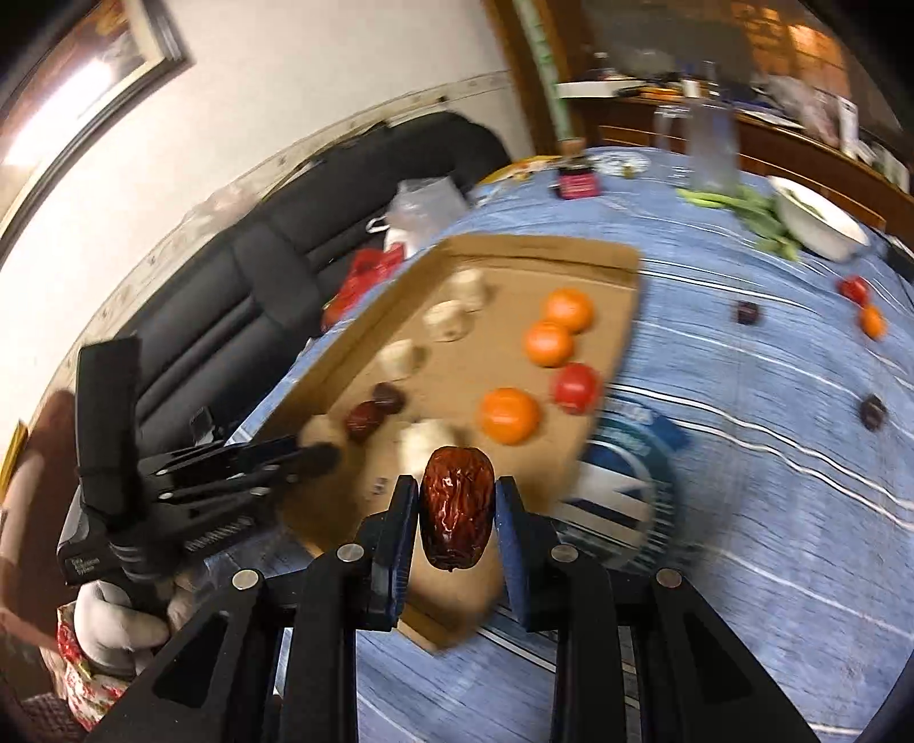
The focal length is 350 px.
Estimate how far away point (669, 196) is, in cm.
35.3
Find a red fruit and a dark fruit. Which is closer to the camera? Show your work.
Red fruit: at (576, 385), depth ≈ 19.2 cm
Dark fruit: at (388, 398), depth ≈ 24.5 cm
Comparison: 19.2 < 24.5
Closer to the camera: red fruit
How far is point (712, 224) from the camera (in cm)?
29.2
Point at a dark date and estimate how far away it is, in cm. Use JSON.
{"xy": [458, 480], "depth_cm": 10.8}
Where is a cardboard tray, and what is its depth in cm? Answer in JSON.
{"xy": [445, 604], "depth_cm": 16.0}
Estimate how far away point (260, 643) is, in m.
0.051
